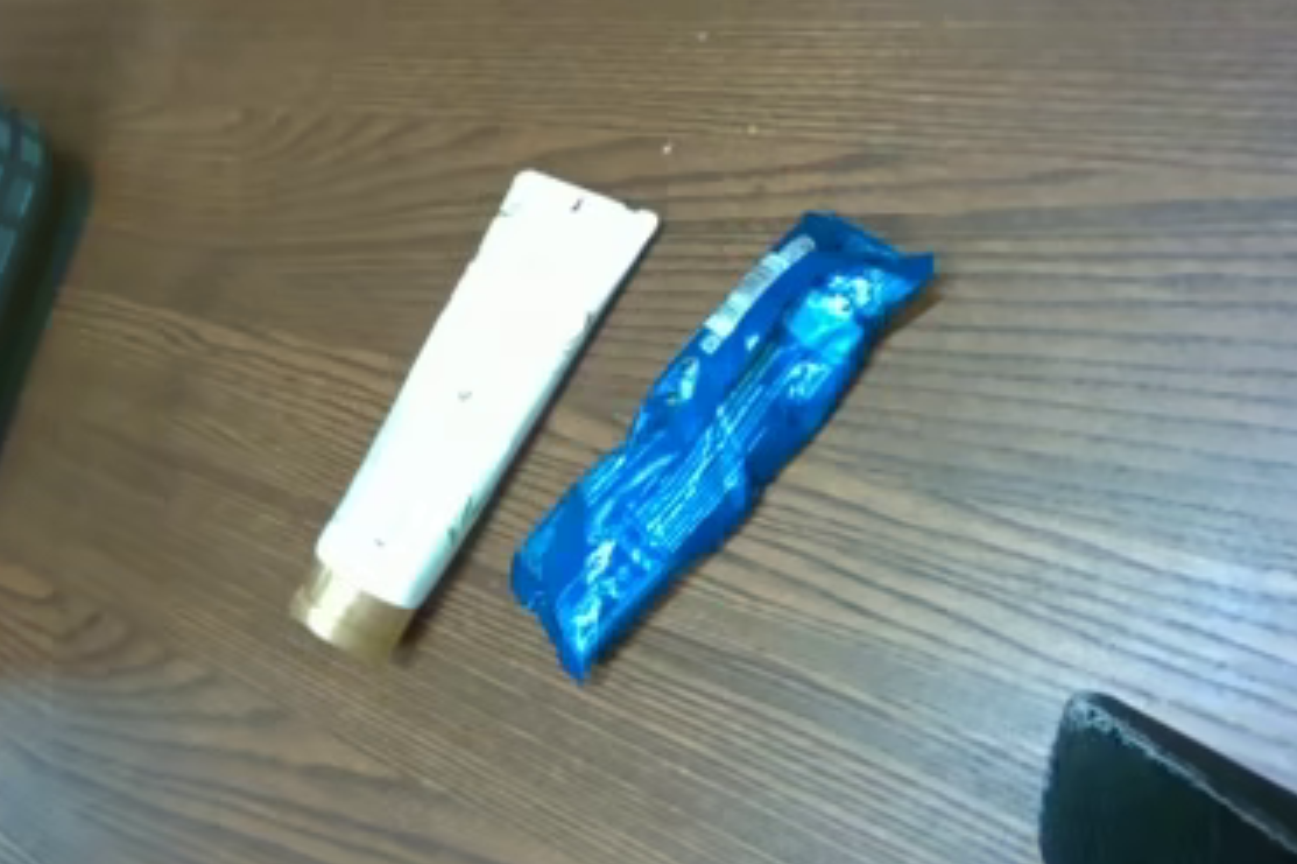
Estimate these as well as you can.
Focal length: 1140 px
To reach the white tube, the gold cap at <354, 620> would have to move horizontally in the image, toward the right.
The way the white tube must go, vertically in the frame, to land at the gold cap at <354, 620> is down.
